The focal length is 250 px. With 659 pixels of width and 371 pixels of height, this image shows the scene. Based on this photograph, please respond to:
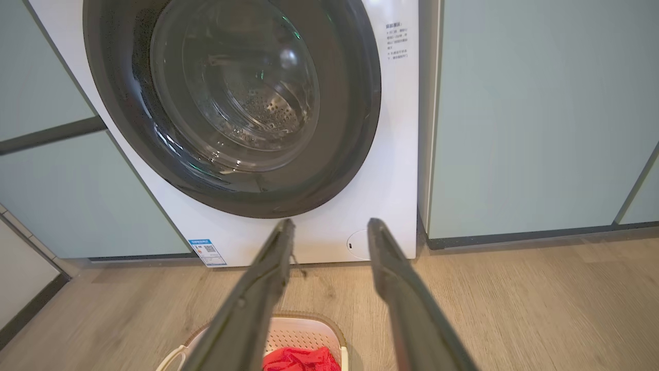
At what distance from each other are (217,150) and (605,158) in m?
0.766

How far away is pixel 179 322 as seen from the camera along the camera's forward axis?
0.640m

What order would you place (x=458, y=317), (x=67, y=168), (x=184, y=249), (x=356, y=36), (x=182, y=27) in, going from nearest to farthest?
1. (x=356, y=36)
2. (x=182, y=27)
3. (x=458, y=317)
4. (x=67, y=168)
5. (x=184, y=249)

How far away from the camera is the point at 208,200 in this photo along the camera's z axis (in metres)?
0.536

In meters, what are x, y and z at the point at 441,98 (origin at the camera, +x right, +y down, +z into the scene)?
(0.193, -0.144, 0.425)

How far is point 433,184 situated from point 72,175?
84.0cm

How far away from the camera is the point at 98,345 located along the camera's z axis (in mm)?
625

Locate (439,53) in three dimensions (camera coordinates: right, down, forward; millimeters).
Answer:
(174, -202, 388)

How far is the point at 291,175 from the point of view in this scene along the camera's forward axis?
496mm

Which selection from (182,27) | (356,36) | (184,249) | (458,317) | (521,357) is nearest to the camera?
(356,36)

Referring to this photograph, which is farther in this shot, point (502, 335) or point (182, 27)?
point (502, 335)

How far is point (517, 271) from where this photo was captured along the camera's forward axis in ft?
1.918

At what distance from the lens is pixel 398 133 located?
45.1cm

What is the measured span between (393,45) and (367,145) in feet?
0.502

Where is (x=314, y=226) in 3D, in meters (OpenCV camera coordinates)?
(-0.030, 0.101, 0.597)

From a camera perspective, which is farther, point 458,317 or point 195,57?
point 458,317

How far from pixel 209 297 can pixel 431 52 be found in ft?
2.522

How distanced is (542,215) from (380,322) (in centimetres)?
42.9

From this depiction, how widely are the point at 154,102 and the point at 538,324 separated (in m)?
0.848

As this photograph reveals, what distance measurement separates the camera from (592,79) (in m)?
0.388

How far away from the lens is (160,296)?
2.380 ft

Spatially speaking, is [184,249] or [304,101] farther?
[184,249]

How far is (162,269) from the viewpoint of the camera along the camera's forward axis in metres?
0.820
